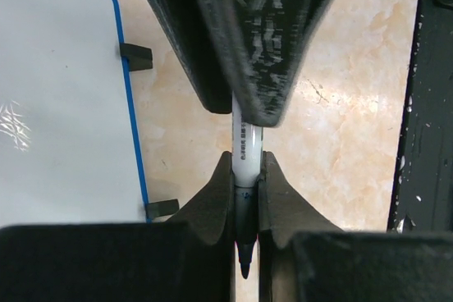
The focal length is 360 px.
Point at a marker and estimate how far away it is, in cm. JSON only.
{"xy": [247, 134], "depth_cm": 10.8}
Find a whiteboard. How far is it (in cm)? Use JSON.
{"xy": [17, 148], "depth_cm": 23.3}
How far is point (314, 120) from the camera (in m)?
0.37
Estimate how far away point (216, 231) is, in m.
0.07
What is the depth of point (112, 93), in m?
0.31
